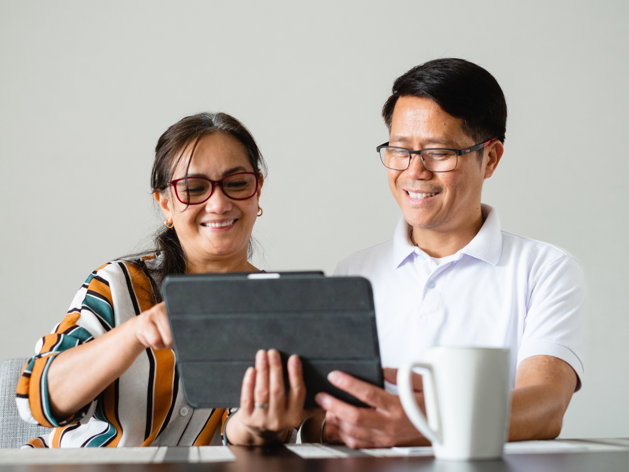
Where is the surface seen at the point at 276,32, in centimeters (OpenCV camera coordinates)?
(-20, -107, 315)

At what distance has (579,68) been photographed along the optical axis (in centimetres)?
309

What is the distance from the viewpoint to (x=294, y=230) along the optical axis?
3034mm

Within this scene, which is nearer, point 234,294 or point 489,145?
point 234,294

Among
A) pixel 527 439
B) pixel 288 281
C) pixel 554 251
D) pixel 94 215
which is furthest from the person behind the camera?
pixel 94 215

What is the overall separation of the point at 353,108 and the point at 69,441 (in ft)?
7.24

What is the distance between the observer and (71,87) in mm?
3050

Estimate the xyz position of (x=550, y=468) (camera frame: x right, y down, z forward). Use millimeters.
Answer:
(271, 267, 693)

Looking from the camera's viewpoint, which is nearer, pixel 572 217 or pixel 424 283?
pixel 424 283

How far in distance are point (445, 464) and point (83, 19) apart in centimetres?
306

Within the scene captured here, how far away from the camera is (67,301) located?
295cm

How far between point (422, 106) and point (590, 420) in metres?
2.19

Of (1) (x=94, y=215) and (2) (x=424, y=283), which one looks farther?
(1) (x=94, y=215)

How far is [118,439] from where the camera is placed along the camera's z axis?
1293 mm

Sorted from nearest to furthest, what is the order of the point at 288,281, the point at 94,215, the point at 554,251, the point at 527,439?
the point at 288,281, the point at 527,439, the point at 554,251, the point at 94,215

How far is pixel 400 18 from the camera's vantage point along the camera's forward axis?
10.3 feet

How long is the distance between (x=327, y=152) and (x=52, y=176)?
4.55 feet

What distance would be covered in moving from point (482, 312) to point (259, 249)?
3.27ft

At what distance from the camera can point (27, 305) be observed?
2.92 m

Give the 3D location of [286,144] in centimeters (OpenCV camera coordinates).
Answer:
(-14, -47, 307)

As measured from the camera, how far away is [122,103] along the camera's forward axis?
121 inches

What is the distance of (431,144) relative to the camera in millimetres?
1455

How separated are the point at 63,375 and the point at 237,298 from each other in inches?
20.5
